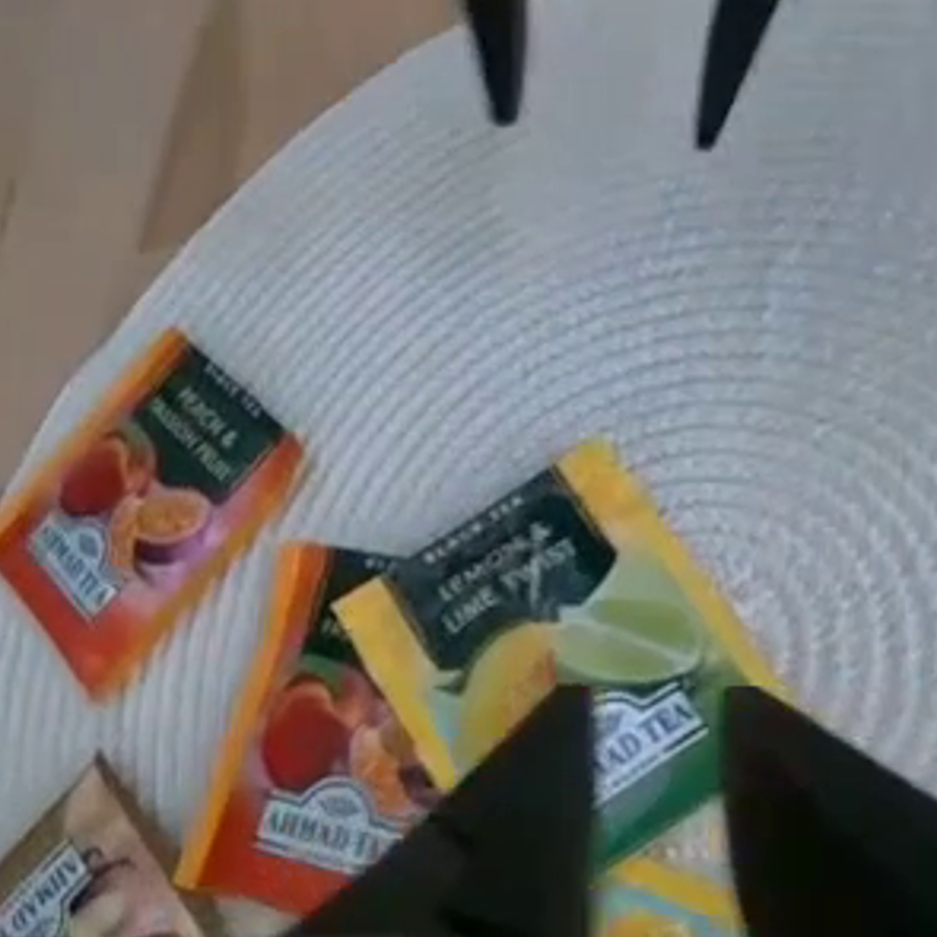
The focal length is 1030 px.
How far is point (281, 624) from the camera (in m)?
0.224
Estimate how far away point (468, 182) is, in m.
0.257
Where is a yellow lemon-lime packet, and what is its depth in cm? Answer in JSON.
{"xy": [560, 595], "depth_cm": 20.6}
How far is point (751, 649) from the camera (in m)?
0.193
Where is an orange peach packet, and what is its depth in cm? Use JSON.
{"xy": [163, 484], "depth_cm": 24.7}
